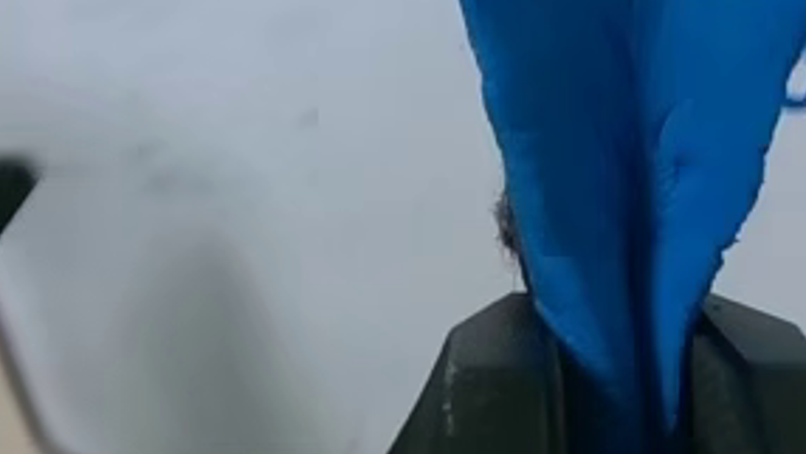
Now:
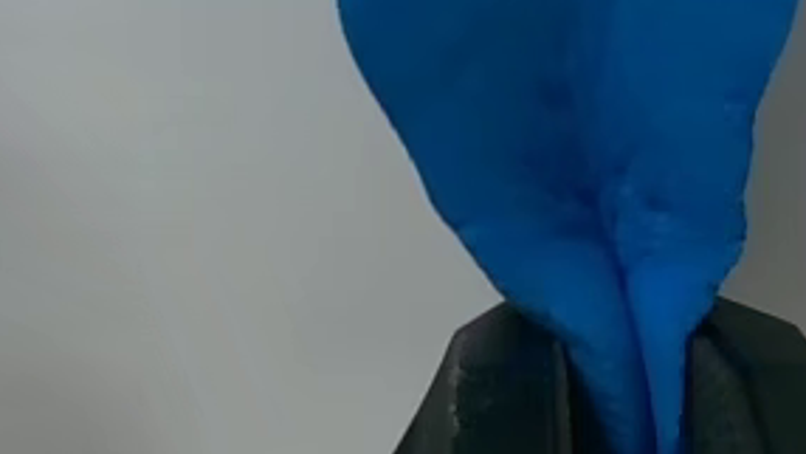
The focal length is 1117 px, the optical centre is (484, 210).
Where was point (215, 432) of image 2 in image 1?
hidden
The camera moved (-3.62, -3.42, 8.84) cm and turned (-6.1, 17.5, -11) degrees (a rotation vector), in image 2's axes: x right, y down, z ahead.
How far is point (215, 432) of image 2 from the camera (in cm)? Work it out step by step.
Same point in image 1: hidden, so can't triangulate
Depth by eye ≈ 12.8 cm
